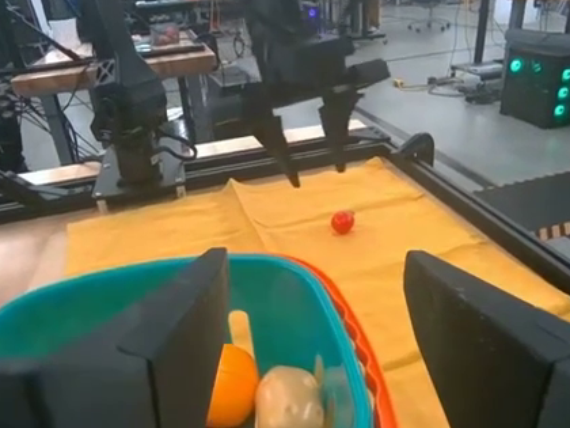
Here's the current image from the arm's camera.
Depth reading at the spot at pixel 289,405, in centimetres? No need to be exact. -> 26
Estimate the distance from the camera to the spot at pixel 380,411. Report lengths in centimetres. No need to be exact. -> 20
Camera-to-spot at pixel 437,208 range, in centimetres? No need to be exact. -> 53
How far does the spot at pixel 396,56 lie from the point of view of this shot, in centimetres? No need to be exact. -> 437
